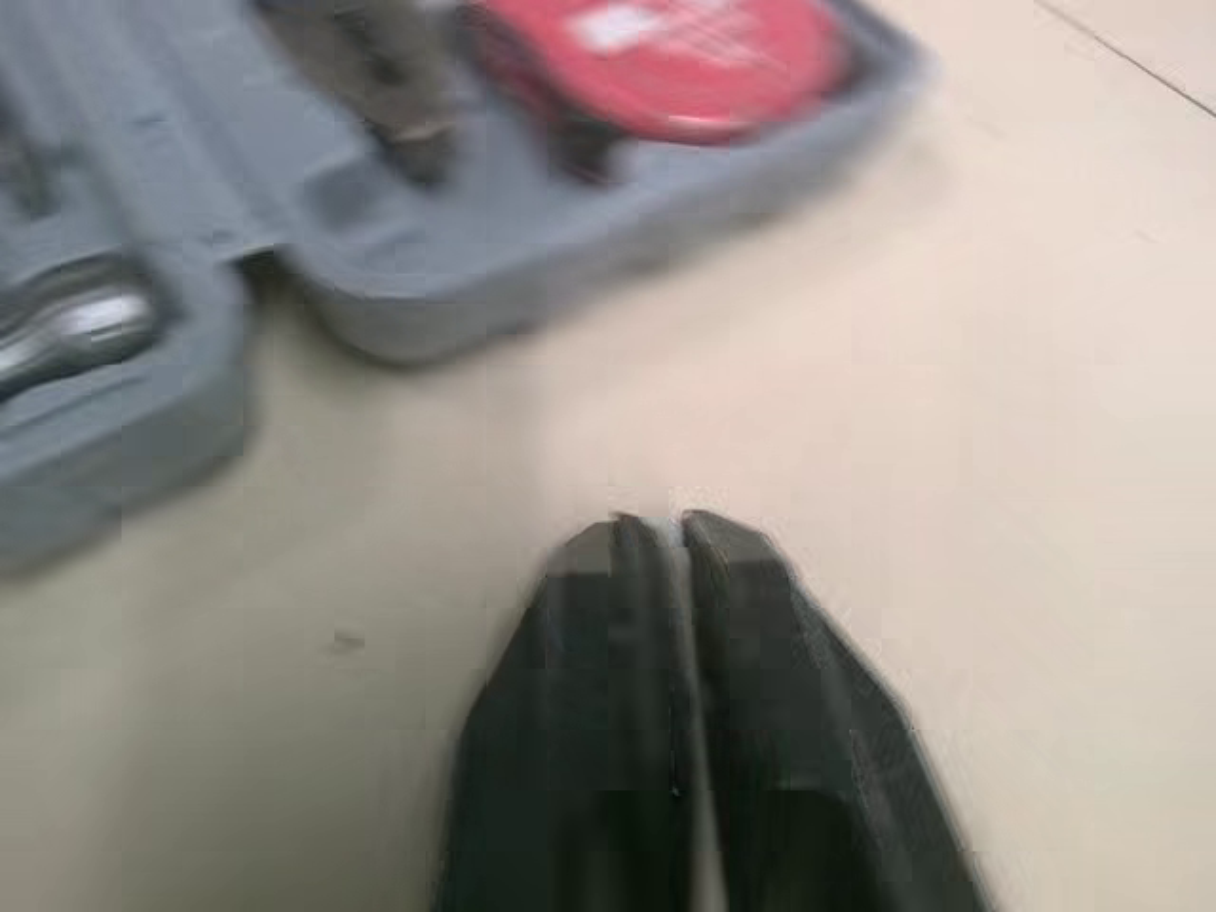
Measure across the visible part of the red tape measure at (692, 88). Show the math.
Real span ≈ 6.0 cm
Endpoints: (506, 88), (833, 88)
Apparent span = 833 − 506 = 327 px
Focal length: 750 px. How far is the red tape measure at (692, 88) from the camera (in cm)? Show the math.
Distance from the camera = focal length × real span ÷ apparent span = 750 × 6.0 ÷ 327 = 13.8 cm
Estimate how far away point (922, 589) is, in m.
0.108
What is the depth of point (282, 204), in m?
0.114
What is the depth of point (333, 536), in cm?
10.3
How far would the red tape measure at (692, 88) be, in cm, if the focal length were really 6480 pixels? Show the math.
Distance from the camera = focal length × real span ÷ apparent span = 6480 × 6.0 ÷ 327 = 118.9 cm
